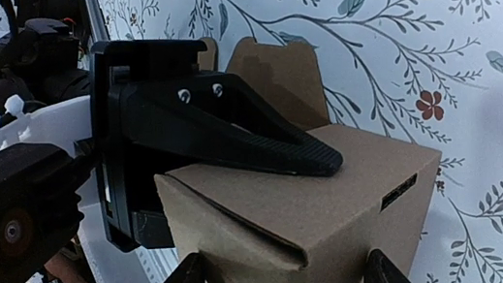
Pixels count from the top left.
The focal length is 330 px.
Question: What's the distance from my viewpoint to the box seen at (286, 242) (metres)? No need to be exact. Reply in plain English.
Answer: Relative to the camera, the box sits at a depth of 0.07 m.

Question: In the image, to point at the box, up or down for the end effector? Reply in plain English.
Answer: As shown by the wrist cam, the gripper reaches the box in aim by moving up.

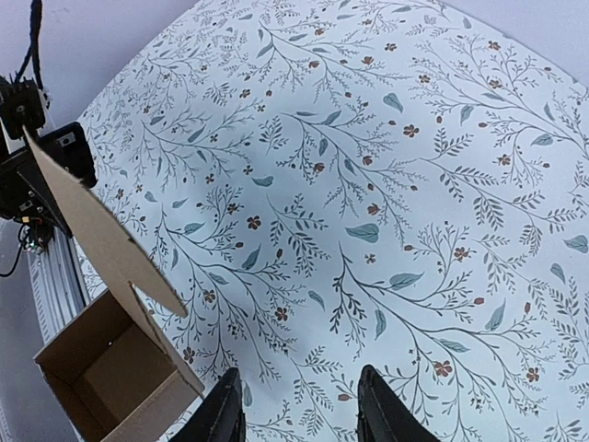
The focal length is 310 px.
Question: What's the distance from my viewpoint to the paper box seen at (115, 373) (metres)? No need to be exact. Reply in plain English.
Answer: Relative to the camera, the paper box sits at a depth of 0.25 m.

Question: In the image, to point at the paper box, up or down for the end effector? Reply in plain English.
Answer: As shown by the wrist cam, the gripper reaches the paper box in aim by moving down.

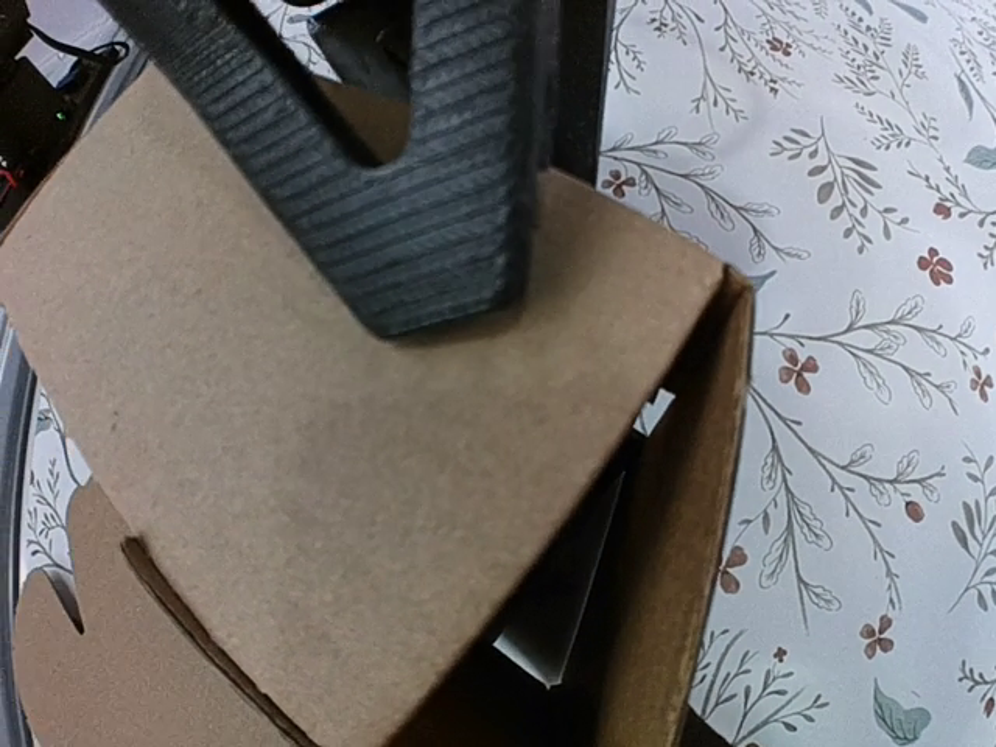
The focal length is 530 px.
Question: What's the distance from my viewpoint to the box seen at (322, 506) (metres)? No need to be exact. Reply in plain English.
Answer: Relative to the camera, the box sits at a depth of 0.05 m.

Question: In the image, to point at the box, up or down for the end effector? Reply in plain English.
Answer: As shown by the wrist cam, the gripper reaches the box in aim by moving up.

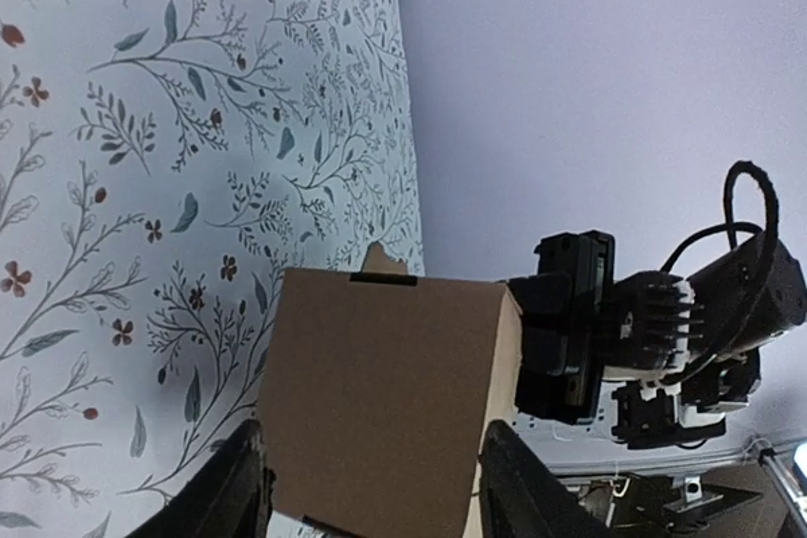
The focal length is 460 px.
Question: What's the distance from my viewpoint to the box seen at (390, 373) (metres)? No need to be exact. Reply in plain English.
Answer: Relative to the camera, the box sits at a depth of 0.16 m.

